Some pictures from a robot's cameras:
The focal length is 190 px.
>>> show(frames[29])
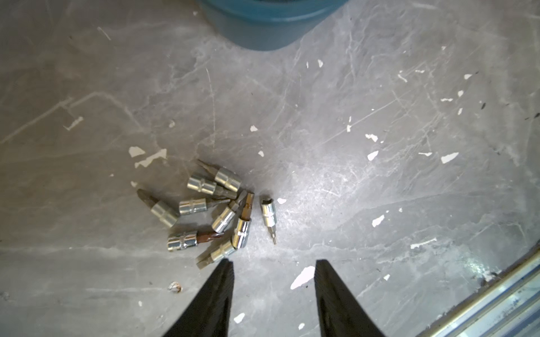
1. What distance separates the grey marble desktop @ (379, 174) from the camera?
About 15.7 cm.
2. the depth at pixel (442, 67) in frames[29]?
About 14.9 cm.
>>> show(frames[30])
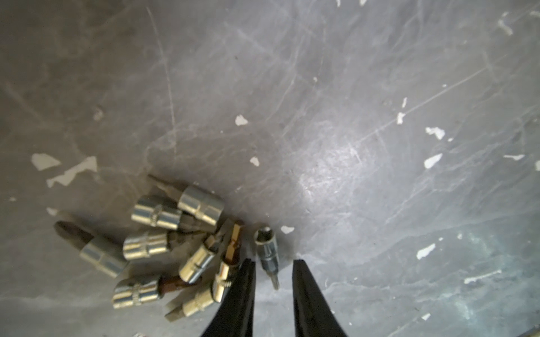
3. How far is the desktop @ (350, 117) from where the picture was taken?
About 8.6 cm.
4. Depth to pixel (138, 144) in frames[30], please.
About 8.0 cm.
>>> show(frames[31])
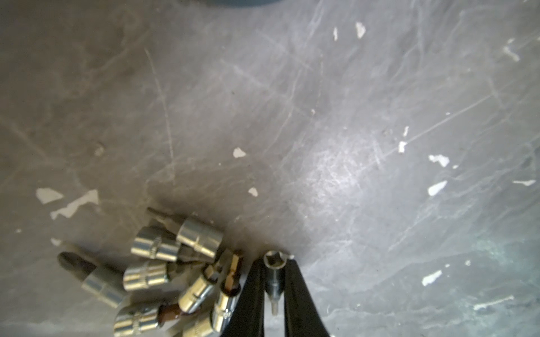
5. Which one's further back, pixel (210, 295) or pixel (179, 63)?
Pixel (210, 295).
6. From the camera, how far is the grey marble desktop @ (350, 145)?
About 8.4 cm.
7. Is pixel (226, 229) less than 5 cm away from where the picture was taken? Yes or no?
No.
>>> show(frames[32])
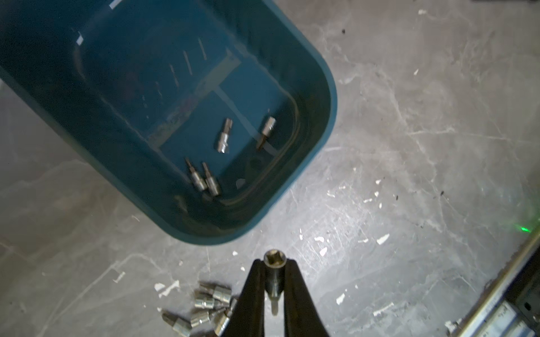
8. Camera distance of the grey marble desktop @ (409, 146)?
About 22.3 cm.
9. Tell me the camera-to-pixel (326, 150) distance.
About 21.3 cm.
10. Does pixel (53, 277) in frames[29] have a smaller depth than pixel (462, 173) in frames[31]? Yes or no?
No.
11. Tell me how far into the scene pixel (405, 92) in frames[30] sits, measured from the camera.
About 8.6 cm.
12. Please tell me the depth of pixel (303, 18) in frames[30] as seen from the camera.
About 7.3 cm.
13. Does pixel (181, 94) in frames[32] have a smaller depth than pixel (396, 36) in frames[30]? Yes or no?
No.
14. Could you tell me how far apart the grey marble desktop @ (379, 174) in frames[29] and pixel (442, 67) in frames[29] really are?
About 9.3 cm.
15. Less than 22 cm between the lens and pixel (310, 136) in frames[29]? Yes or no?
Yes.
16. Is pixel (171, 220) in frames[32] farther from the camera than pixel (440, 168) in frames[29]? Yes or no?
No.
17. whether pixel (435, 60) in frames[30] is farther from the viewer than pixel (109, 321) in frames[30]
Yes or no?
No.
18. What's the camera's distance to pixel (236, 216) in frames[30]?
About 9.4 cm.
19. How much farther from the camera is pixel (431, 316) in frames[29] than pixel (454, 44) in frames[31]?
11.1 cm.
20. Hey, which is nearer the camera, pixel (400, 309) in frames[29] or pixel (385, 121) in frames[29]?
Pixel (385, 121) in frames[29].
